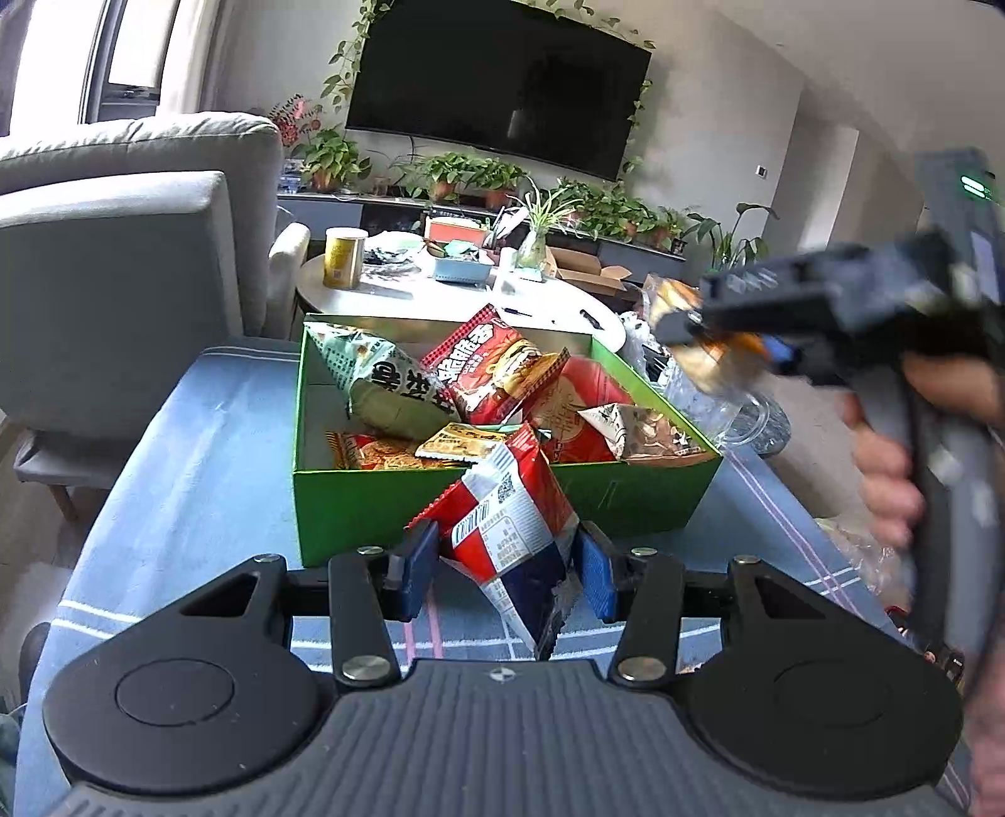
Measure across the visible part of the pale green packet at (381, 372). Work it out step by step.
True size: about 5.3 cm
Edge pixels: (349, 415), (399, 349)
Apparent size = sqrt((399 - 349)^2 + (415 - 349)^2) = 83 px
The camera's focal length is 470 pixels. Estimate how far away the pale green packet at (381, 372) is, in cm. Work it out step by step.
Depth = focal length * true size / apparent size = 470 * 5.3 / 83 = 30.0 cm
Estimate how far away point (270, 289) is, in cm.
72.1
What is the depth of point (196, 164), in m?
0.397
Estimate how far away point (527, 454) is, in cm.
13.6
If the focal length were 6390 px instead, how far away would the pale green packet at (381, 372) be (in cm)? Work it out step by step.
Depth = focal length * true size / apparent size = 6390 * 5.3 / 83 = 408.0 cm
